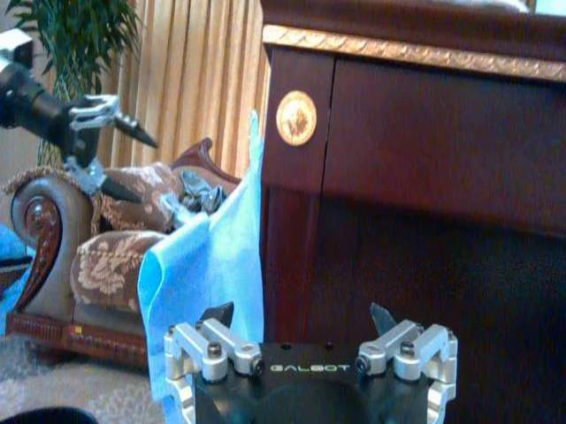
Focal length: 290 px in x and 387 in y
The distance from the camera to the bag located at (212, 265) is 32 cm.
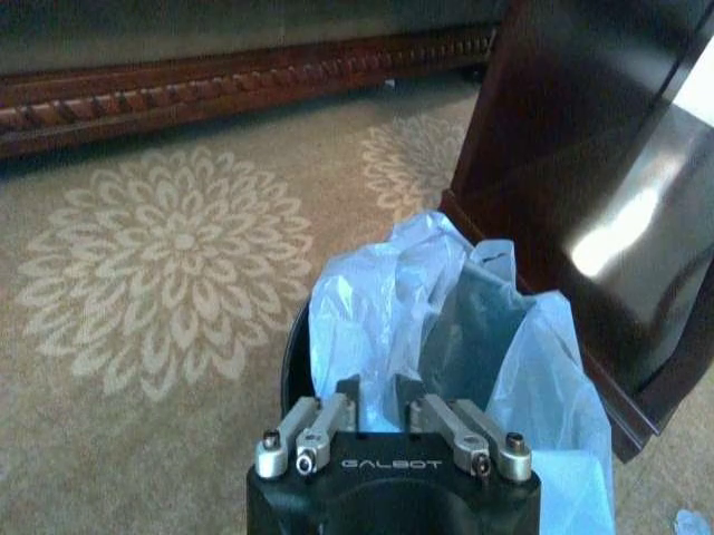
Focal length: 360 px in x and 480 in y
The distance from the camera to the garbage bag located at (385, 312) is 25 cm.
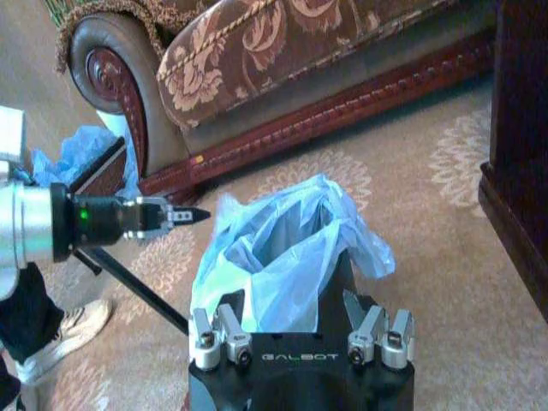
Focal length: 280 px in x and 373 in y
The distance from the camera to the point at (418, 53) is 81 cm.
